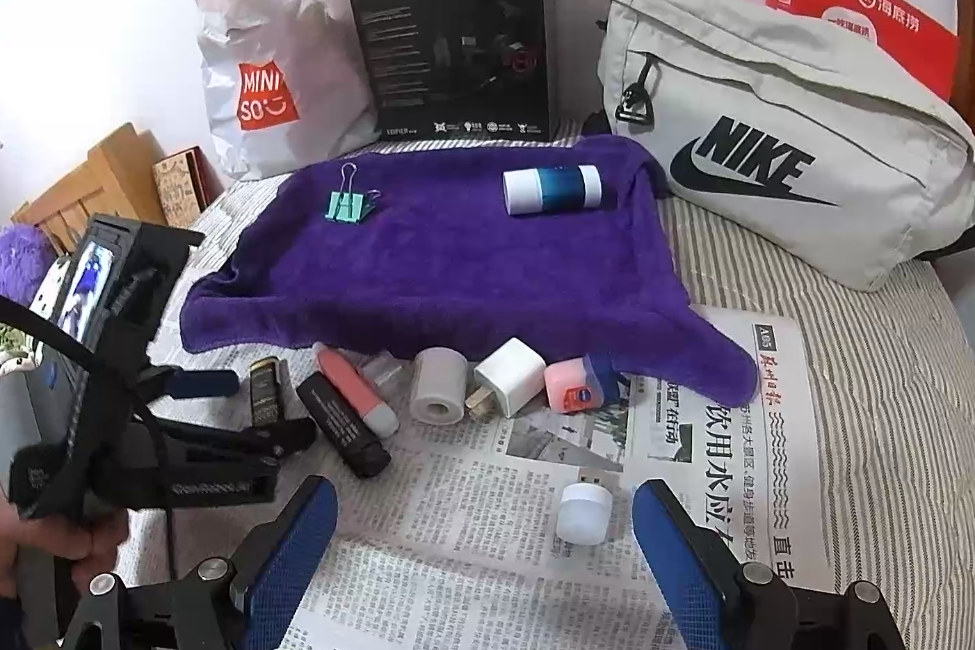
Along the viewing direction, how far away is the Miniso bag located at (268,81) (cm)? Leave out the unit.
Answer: 34.2
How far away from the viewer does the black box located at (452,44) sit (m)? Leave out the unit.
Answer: 0.356
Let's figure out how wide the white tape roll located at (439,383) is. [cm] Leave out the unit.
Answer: 2.8
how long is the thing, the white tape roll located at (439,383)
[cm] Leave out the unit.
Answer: 4.1
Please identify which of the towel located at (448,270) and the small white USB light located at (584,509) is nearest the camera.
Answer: small white USB light
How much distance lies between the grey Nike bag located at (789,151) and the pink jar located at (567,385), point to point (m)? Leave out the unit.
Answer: 0.255
